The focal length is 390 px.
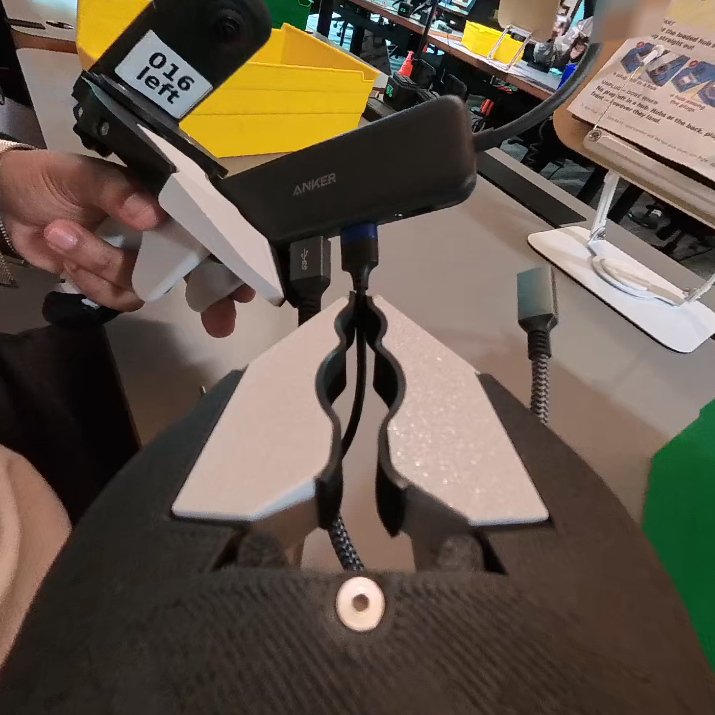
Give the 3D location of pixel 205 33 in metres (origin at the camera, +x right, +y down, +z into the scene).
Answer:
(-0.078, -0.167, 0.190)

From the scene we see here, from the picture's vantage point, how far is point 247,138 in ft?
1.457

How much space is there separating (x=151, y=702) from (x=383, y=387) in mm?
75

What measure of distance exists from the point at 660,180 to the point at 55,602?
0.494m

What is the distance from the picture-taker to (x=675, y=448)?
0.904 feet

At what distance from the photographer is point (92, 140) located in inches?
7.42

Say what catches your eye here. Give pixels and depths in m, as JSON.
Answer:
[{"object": "yellow bin", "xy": [279, 100], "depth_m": 0.430}, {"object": "grey table", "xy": [452, 268], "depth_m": 0.416}, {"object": "stand", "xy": [649, 164], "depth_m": 0.362}, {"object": "loose grey connector", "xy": [536, 299], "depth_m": 0.159}, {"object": "dark USB hub", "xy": [350, 176], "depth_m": 0.146}]

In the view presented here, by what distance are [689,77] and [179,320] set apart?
502 millimetres

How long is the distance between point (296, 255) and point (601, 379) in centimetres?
31.8

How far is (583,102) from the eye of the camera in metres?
0.402

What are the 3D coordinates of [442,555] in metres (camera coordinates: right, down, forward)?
(0.013, 0.029, 0.061)

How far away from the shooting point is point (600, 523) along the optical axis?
0.213ft

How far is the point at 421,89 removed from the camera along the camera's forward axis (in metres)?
0.723

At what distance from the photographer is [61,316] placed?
212 millimetres

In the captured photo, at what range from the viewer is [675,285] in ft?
1.766

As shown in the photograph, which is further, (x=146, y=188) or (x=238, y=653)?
(x=146, y=188)
